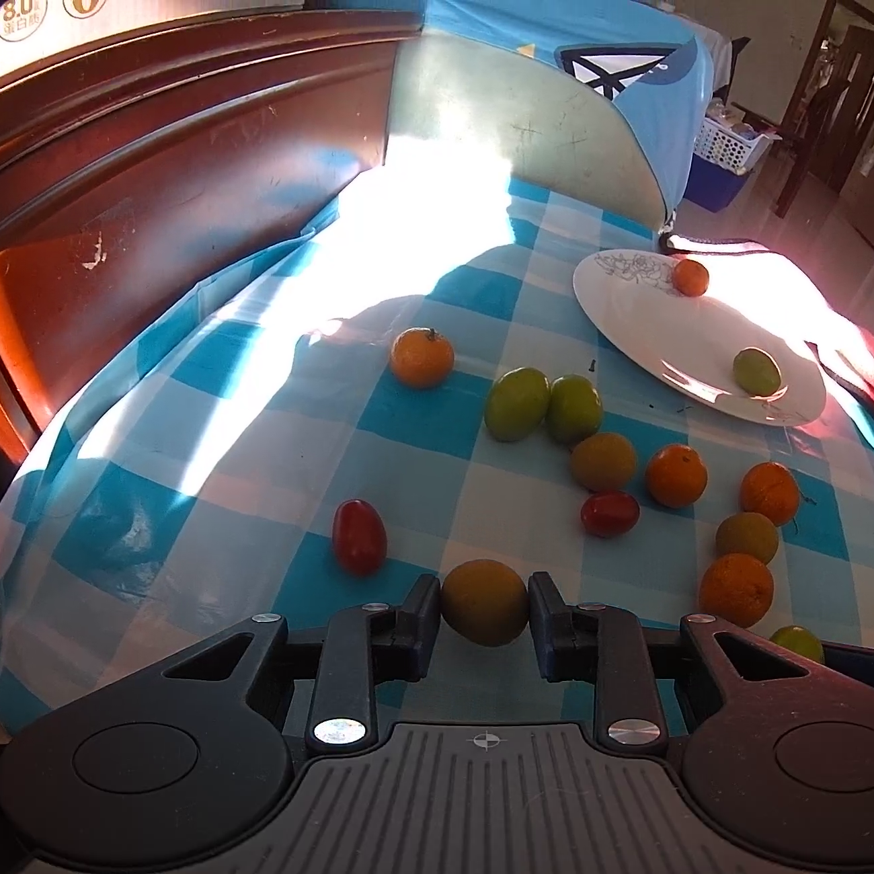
Scanning the image like a line of English text, which would you come to first, the small orange located at (676, 474) or the red fruit located at (358, 535)?
the red fruit
If the picture were reflected across its vertical centre line, is the red fruit located at (358, 535) then to the right or left of the small orange located at (676, 474)?
right
